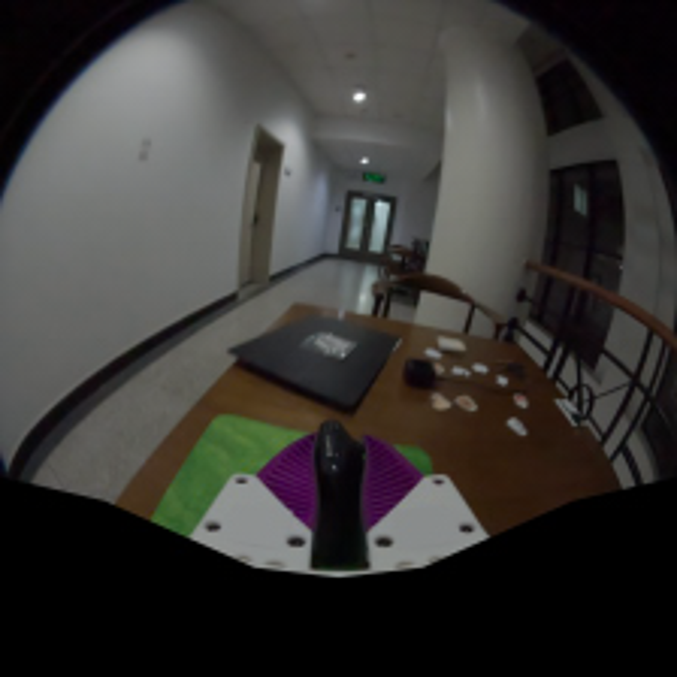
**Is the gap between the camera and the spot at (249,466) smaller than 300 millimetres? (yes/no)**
yes

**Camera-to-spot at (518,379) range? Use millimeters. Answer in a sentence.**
Along the camera's viewing axis, the spot at (518,379) is 491 millimetres out.

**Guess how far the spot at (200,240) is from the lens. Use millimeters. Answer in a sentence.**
The depth of the spot at (200,240) is 1920 millimetres.

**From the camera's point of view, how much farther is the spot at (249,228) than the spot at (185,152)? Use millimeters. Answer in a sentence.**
Taking the spot at (185,152) as the reference, the spot at (249,228) is farther away by 1766 millimetres.

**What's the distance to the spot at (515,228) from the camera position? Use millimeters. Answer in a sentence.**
The distance between the camera and the spot at (515,228) comes out to 1168 millimetres.

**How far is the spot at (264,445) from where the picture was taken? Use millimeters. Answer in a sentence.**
The distance from the camera to the spot at (264,445) is 265 millimetres.

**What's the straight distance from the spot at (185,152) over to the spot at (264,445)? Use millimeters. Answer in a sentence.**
From the spot at (185,152) to the spot at (264,445) it is 2058 millimetres.

